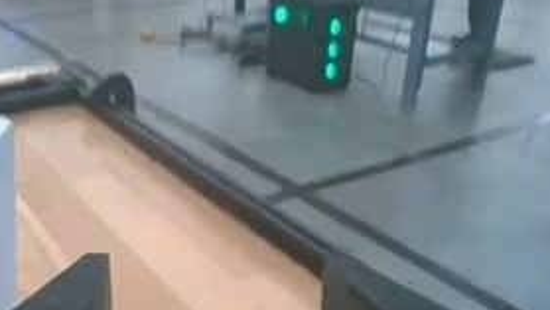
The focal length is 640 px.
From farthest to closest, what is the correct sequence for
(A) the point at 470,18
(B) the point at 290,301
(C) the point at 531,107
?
(A) the point at 470,18, (C) the point at 531,107, (B) the point at 290,301

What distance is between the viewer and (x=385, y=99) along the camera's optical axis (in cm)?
331.4

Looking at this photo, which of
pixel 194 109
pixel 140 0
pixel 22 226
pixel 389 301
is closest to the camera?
pixel 389 301

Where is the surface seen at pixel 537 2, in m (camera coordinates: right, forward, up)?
(1.802, 5.037, 1.056)

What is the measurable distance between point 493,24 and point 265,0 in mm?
1248

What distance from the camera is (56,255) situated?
18.36 inches

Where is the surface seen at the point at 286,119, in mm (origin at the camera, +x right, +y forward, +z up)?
(41, 3004, 157)

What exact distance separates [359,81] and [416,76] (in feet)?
1.312

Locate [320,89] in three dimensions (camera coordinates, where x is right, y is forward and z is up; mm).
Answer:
(207, 3326, 317)

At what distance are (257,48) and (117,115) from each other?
120.59 inches

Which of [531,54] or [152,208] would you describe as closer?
[152,208]

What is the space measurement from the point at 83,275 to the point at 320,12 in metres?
3.220

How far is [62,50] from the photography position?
140.70 inches

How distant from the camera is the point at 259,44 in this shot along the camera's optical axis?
371.6 cm

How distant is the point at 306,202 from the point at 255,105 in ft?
3.175

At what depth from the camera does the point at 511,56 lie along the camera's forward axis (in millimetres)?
4006

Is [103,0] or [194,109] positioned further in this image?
[103,0]

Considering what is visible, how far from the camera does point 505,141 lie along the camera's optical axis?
290.6 cm

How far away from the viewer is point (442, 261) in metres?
2.021

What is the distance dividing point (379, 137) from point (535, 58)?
61.83 inches

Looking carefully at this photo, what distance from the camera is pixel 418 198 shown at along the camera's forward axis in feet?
7.816

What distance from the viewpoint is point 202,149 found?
2653 mm

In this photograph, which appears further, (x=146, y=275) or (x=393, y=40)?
(x=393, y=40)
